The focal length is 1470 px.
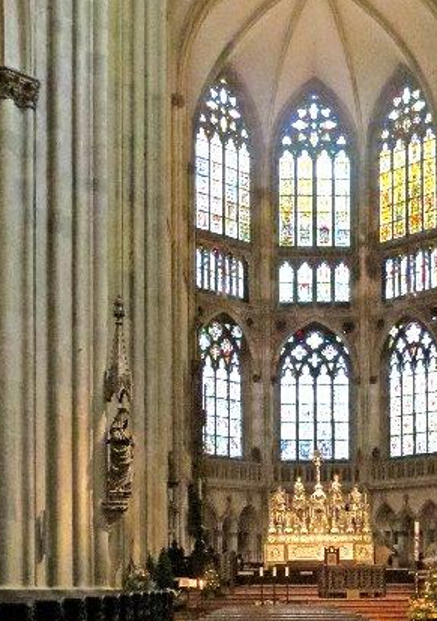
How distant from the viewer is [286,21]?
5868 centimetres

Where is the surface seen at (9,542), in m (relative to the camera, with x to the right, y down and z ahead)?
(-2.43, 2.70, 17.23)

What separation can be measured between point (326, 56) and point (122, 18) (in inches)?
1126

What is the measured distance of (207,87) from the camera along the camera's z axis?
188 ft

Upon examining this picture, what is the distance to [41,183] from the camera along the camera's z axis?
20.2m

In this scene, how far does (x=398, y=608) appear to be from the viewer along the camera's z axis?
104 feet

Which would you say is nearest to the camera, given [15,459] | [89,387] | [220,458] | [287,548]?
[15,459]

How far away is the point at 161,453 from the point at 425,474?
2532 centimetres

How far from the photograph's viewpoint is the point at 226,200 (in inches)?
2353

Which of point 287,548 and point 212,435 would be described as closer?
point 287,548

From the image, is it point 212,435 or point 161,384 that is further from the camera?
point 212,435

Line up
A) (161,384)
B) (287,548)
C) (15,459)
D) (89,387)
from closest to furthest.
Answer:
(15,459)
(89,387)
(161,384)
(287,548)

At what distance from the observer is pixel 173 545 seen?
3820 centimetres

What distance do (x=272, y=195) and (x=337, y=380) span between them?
26.6ft

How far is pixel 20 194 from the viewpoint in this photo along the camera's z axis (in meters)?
18.4

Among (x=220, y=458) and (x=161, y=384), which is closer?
(x=161, y=384)

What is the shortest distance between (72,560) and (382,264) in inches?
1645

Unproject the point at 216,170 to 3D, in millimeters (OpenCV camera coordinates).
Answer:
(-55, -5615, 59273)

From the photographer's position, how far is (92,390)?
2146cm

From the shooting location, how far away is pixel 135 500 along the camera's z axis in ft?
102

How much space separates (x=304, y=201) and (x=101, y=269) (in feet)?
131

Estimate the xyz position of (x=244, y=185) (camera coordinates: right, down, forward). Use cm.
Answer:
(105, -515, 6075)

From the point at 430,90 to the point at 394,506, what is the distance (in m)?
16.2
